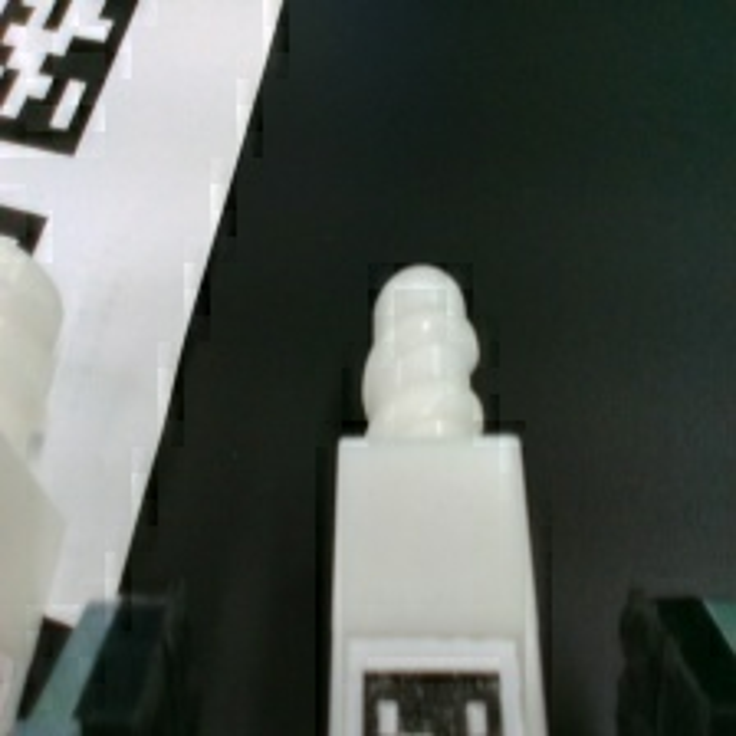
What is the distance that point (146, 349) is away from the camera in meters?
0.13

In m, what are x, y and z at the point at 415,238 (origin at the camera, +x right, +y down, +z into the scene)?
(0.012, -0.019, 0.142)

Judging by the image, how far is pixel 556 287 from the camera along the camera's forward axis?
0.446 ft

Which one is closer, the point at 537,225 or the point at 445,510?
the point at 445,510

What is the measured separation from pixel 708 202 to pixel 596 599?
79mm

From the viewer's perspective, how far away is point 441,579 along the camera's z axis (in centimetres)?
7.6

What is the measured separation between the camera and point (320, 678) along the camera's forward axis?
10.5 centimetres

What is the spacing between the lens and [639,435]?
12.1 centimetres

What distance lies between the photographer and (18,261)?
114 millimetres

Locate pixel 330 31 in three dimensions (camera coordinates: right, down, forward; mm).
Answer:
(-14, -62, 173)

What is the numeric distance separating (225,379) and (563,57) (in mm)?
119

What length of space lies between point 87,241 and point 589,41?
0.16 m

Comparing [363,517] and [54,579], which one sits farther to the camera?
[54,579]

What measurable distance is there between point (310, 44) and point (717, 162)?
0.12 m

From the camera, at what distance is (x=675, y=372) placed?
0.13 meters

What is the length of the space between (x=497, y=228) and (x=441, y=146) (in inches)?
0.92

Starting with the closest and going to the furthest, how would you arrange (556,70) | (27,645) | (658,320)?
(27,645) < (658,320) < (556,70)

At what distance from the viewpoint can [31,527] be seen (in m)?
0.11

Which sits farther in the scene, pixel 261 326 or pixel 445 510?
pixel 261 326

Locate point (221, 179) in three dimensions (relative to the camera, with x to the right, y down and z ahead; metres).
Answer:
(-0.044, -0.030, 0.151)

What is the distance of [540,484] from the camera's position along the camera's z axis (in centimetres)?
11.8

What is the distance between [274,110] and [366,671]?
120 mm

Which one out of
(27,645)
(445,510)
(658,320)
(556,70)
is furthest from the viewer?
(556,70)
